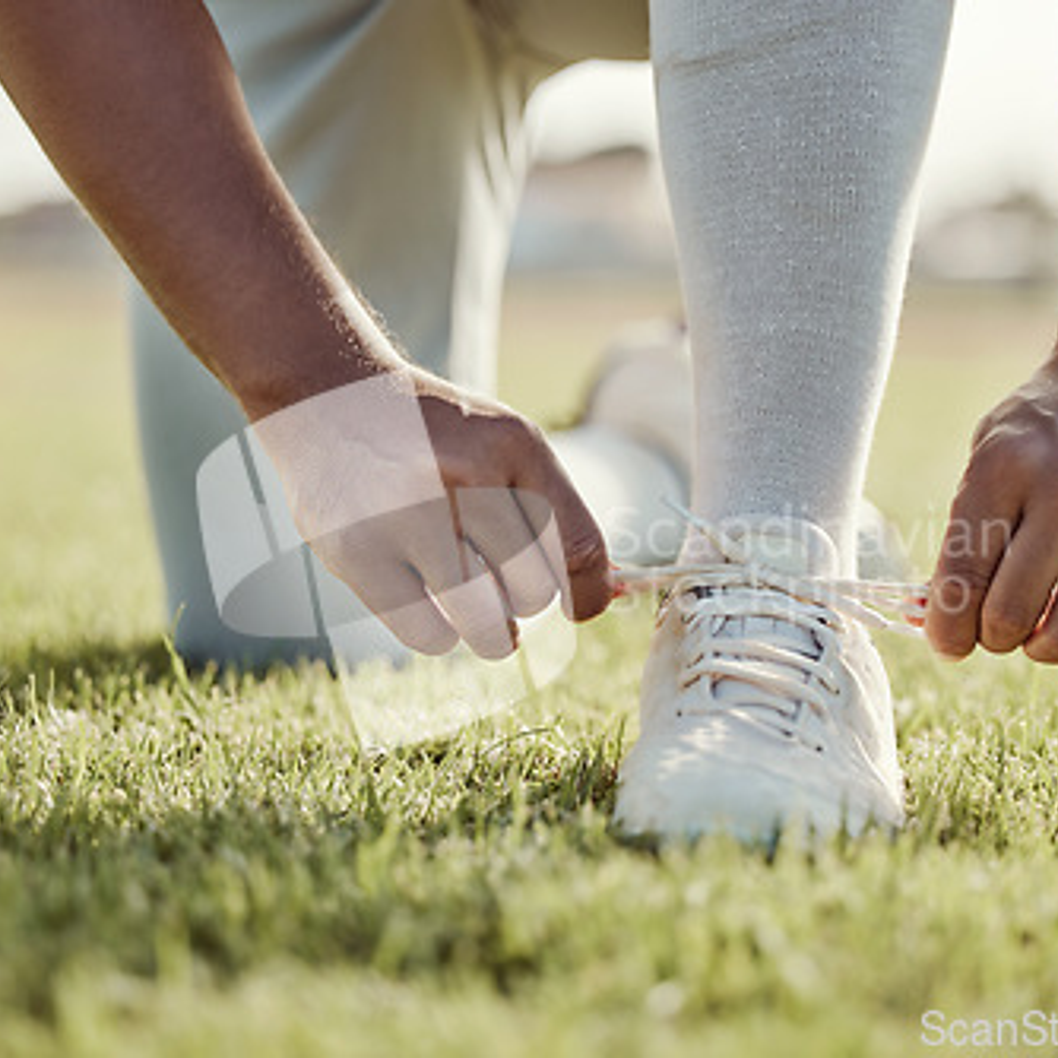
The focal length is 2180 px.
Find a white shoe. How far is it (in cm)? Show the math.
Location: (764, 695)
Edge pixels: (745, 841), (783, 517)
Size in pixels = √((783 − 745)² + (841 − 517)²) = 326 px
True size ≈ 12.7 cm
Depth = focal length × true size / size in pixels = 2180 × 12.7 / 326 = 84.9 cm
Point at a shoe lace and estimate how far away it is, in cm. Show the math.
Location: (774, 625)
Edge pixels: (619, 587), (920, 635)
Size in pixels = √((920 − 619)² + (635 − 587)²) = 305 px
True size ≈ 12.1 cm
Depth = focal length × true size / size in pixels = 2180 × 12.1 / 305 = 86.5 cm
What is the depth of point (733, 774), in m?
0.79
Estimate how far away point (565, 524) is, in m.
0.81
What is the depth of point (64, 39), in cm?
81.3
